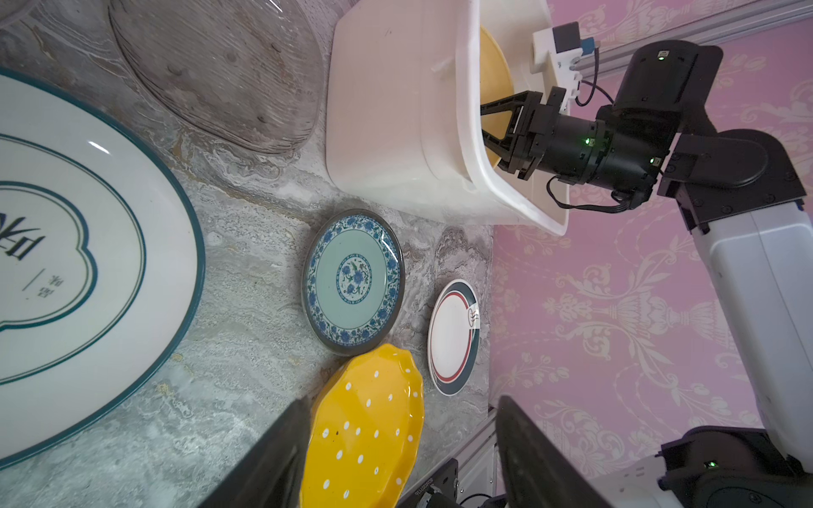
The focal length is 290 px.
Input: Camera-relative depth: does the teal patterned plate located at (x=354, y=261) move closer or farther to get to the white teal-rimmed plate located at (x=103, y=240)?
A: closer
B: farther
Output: A
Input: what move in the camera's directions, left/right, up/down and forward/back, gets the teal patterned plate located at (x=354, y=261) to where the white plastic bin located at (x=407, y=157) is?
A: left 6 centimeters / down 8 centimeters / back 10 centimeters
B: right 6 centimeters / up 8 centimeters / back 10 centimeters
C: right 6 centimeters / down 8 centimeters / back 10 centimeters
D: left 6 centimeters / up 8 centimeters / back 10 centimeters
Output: B
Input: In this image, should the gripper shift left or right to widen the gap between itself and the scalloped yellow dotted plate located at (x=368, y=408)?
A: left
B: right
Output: B
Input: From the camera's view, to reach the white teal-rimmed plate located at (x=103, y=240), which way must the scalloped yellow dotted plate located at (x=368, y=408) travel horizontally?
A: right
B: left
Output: B
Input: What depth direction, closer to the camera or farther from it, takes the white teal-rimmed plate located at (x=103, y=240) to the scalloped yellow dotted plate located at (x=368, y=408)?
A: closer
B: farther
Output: B
